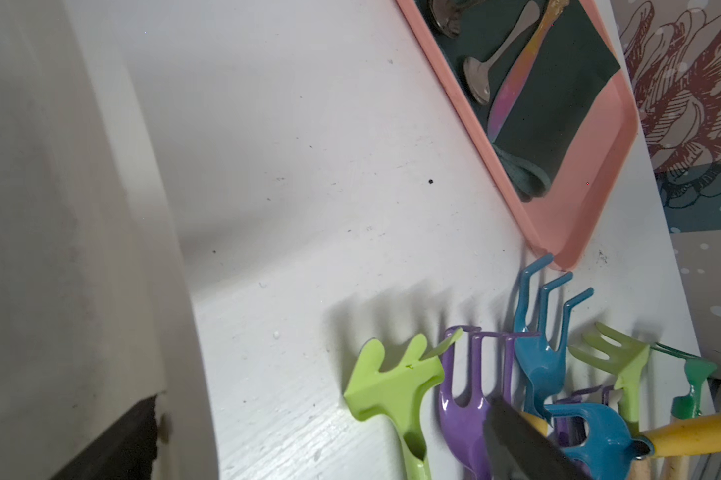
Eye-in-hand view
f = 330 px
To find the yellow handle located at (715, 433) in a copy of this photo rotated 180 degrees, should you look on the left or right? left
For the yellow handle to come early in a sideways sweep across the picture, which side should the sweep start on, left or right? right
